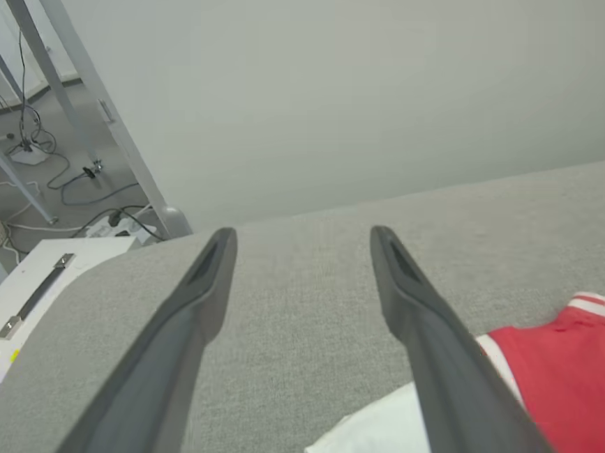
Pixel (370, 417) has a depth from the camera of 200 mm.
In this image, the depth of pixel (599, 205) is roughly 312 mm.
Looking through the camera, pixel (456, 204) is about 346 mm away.
